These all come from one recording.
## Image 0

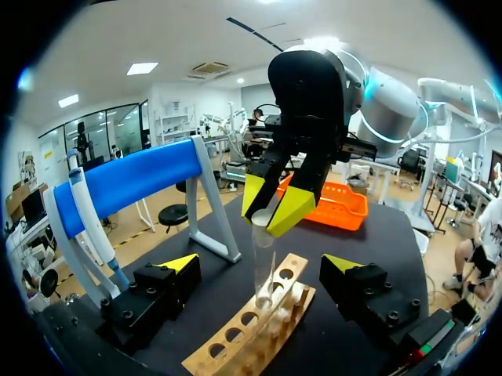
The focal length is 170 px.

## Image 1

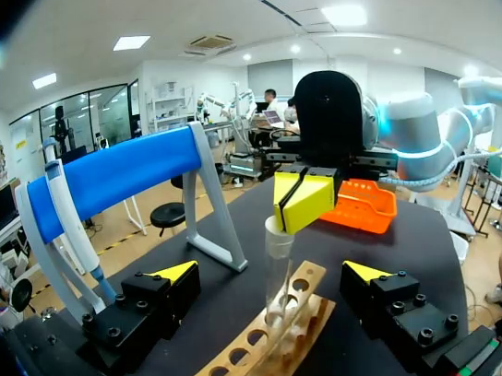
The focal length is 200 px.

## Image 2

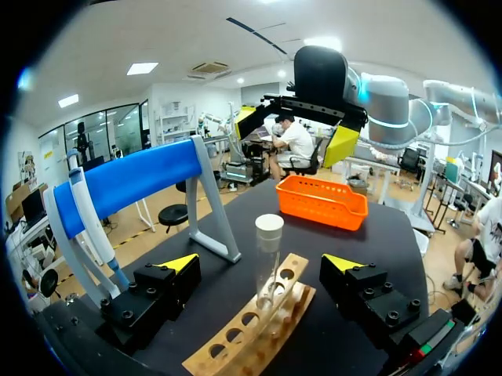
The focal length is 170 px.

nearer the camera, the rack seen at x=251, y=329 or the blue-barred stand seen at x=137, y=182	the rack
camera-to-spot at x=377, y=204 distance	57cm
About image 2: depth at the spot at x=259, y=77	413cm
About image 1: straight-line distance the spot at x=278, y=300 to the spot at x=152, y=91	498cm
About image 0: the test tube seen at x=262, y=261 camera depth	13cm
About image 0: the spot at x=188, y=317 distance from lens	22cm
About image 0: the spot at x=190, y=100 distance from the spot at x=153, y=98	120cm
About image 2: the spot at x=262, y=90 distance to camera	512cm
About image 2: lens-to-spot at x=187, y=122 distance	434cm
